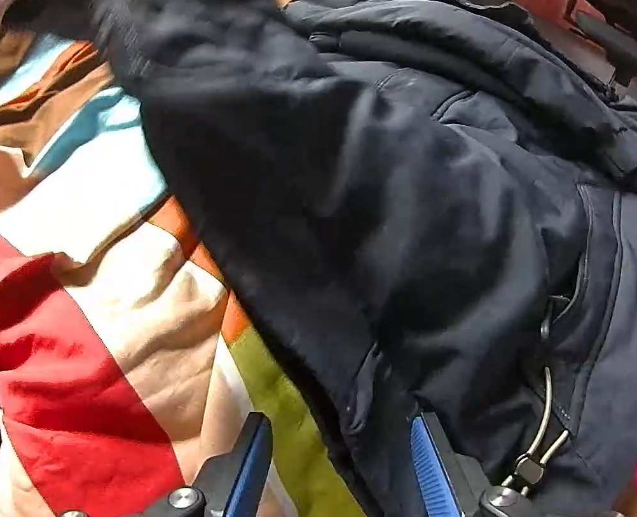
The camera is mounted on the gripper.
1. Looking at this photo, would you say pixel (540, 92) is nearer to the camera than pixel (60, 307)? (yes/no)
No
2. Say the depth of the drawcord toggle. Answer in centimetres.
12.3 cm
